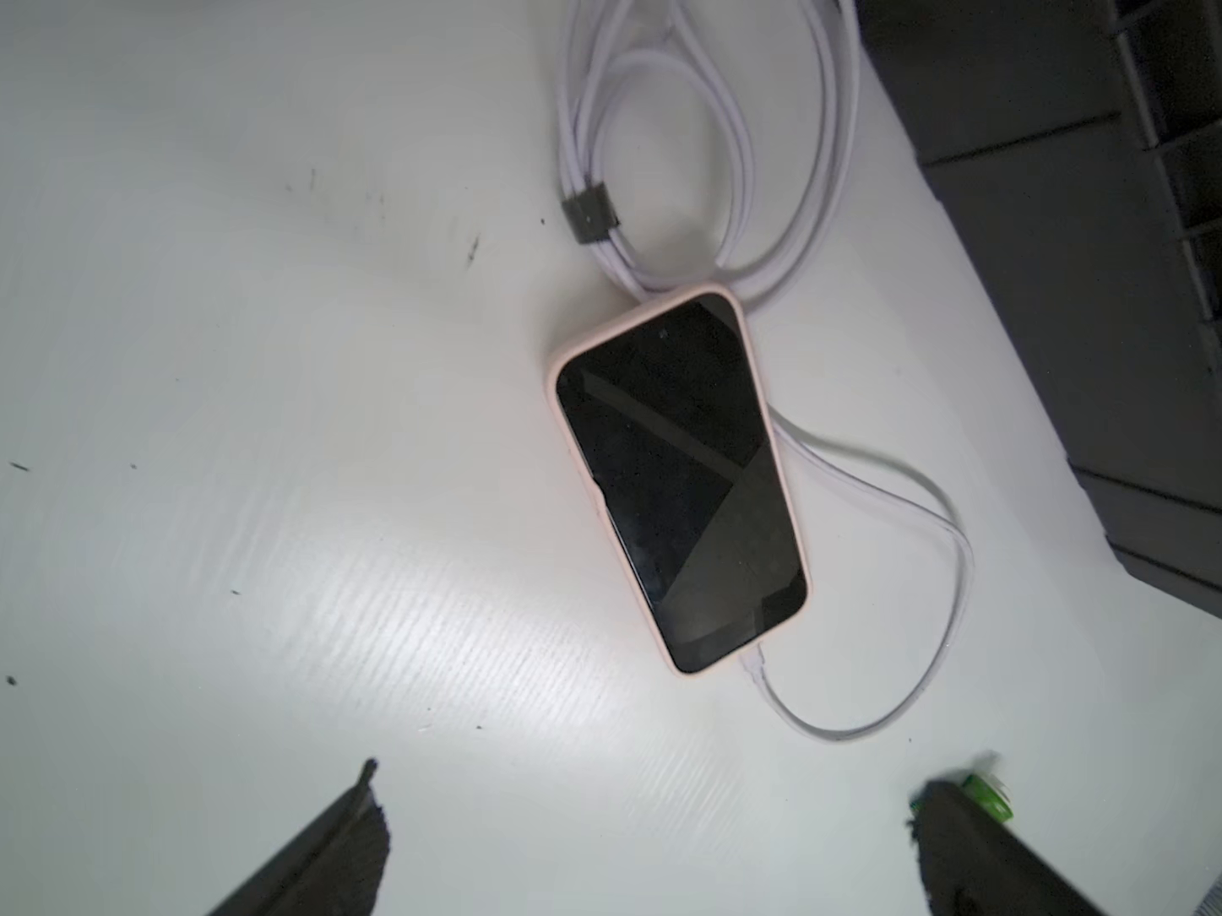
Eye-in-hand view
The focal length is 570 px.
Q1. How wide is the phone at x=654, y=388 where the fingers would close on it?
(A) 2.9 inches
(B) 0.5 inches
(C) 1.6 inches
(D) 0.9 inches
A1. A

